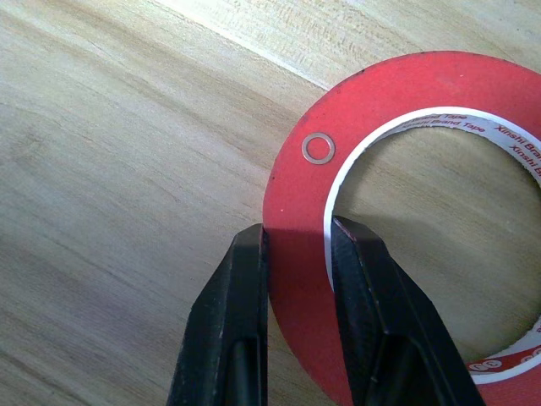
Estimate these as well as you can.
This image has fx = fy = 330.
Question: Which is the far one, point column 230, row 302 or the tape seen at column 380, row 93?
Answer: tape seen at column 380, row 93

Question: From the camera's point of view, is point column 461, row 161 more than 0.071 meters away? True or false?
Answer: true

